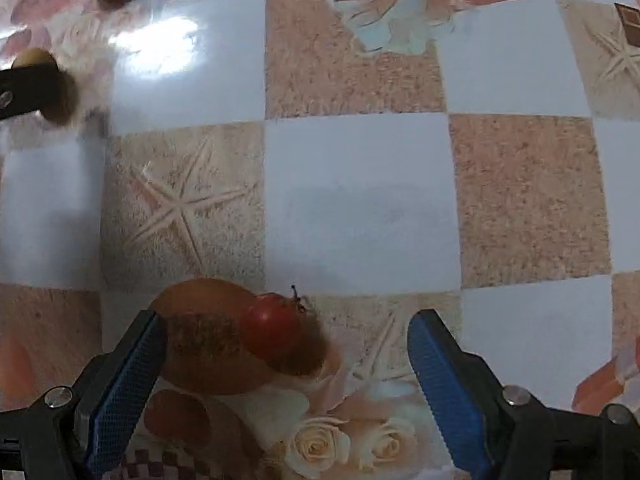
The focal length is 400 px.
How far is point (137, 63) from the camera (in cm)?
15.2
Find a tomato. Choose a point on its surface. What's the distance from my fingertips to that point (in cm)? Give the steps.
Where the fingertips would meet: pixel (289, 323), depth ~ 12.9 cm
Tomato: pixel (272, 322), depth ~ 11.6 cm
Forward = object depth - fingertip depth = 11.6 - 12.9 = -1.3 cm
Right of the fingertips ~ -0.5 cm
Down from the fingertips ~ -0.4 cm
Straight-line distance = sqrt(forward**2 + right**2 + down**2) = sqrt((-1.3)**2 + (-0.5)**2 + (-0.4)**2) = 1.4 cm
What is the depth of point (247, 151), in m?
0.14
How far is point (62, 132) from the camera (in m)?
0.15
